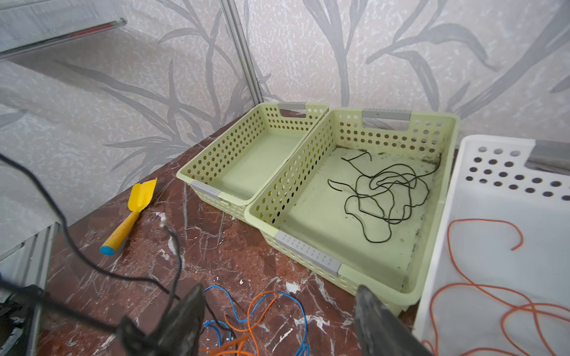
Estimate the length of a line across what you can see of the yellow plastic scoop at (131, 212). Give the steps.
Actual size ≈ 19.4 cm
Opposite edges: (109, 255), (148, 181)
Apparent size = sqrt((148 - 109)^2 + (255 - 181)^2) = 84 px
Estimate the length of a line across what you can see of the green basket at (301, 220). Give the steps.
Actual size ≈ 21.1 cm
Opposite edges: (274, 176), (440, 218)
Apparent size = sqrt((440 - 274)^2 + (218 - 176)^2) = 171 px
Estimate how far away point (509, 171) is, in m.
0.260
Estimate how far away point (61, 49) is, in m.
0.460
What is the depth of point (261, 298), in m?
0.275
